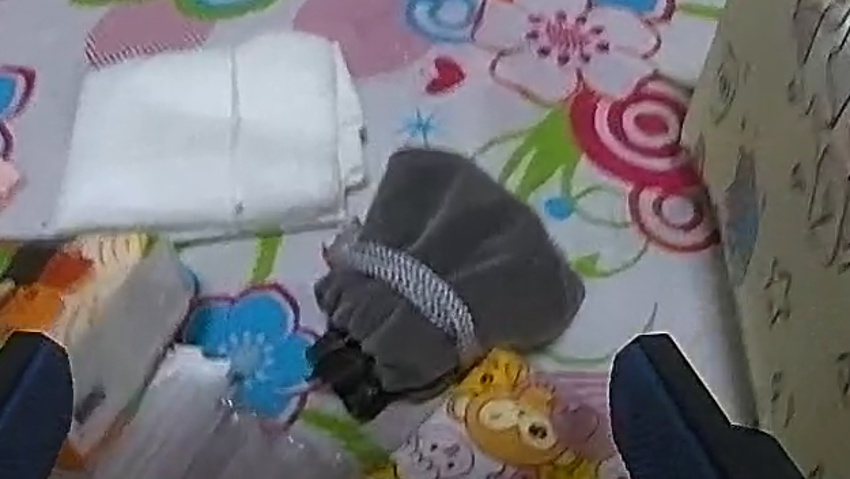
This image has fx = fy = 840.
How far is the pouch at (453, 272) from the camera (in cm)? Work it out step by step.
Actual span: about 6.1 cm
Edge pixels: (344, 404), (516, 198)
Span in pixels = sqrt((516 - 344)^2 + (404 - 198)^2) = 268 px
Distance = focal length * actual span / span in pixels = 840 * 6.1 / 268 = 19.1 cm
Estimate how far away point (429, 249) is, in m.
0.18
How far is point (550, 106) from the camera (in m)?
0.27
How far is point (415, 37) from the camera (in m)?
0.31
